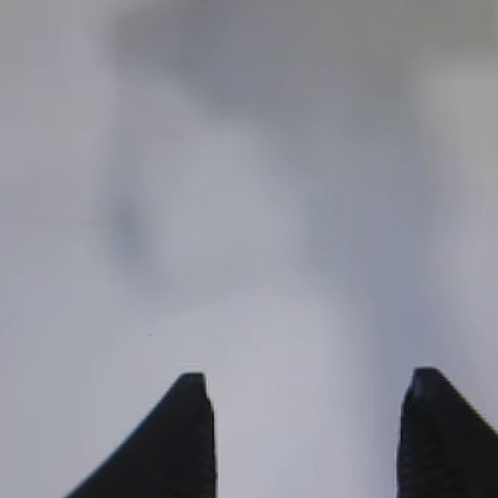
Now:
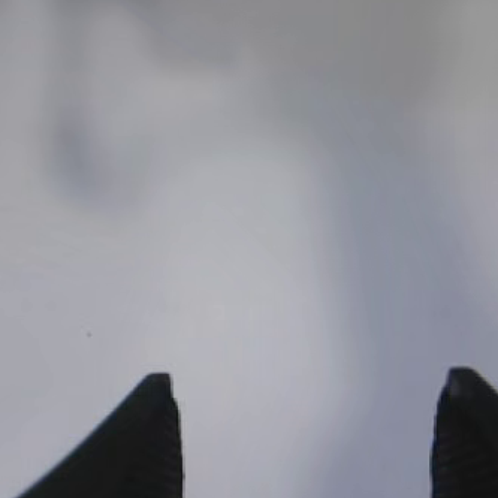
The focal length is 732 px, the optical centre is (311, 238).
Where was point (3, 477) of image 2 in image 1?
[78, 456]
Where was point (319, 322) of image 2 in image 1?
[358, 334]
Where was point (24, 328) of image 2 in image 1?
[112, 323]
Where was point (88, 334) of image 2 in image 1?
[165, 332]
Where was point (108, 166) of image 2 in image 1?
[195, 192]
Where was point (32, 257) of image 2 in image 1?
[125, 263]
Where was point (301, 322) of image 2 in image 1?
[343, 333]
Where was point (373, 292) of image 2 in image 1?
[405, 311]
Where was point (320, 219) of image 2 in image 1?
[364, 245]
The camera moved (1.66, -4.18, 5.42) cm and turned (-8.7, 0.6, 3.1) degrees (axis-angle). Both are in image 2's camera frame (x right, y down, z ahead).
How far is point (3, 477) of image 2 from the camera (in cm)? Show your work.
Same point in image 1: (78, 456)
Lens distortion: small
With the camera's turn undone = (78, 456) rotated by (8.7, -0.6, -3.1) degrees = (86, 352)
Shift in y = 352 - 477 = -125 px
Pixels from centre = 352 - 238 = 114 px
Depth = (focal length * move down - pixels from centre * move ahead) / shift = (732 * (-4.18) - 114 * 5.42) / (-125) = (-3059.76 - 617.88) / (-125) = -3677.64 / (-125) = 29.4 cm
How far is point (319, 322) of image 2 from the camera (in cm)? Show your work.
Same point in image 1: (358, 334)
Lens distortion: small
With the camera's turn undone = (358, 334) rotated by (8.7, -0.6, -3.1) degrees = (352, 220)
Shift in y = 220 - 322 = -102 px
Pixels from centre = 220 - 238 = -18 px
Depth = (focal length * move down - pixels from centre * move ahead) / shift = (732 * (-4.18) - (-18) * 5.42) / (-102) = (-3059.76 - (-97.56)) / (-102) = -2962.2 / (-102) = 29.0 cm
